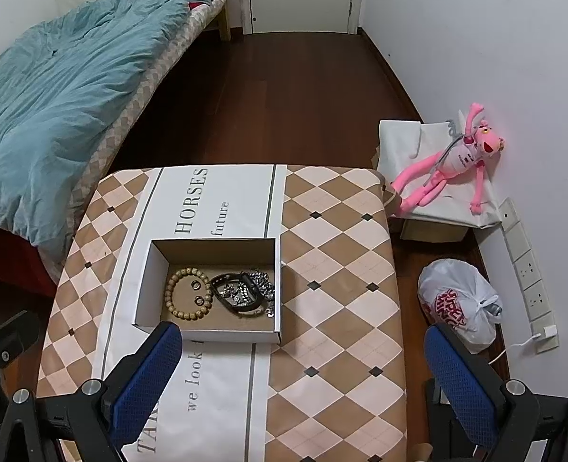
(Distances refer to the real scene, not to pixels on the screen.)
- dist point (527, 158) to point (245, 111)? Round it.
- about 1.2 metres
- How far is point (191, 67) located from point (396, 11)? Round it.
- about 1.4 metres
- Check if point (245, 111) is closer to camera than point (527, 158). Yes or no?
- no
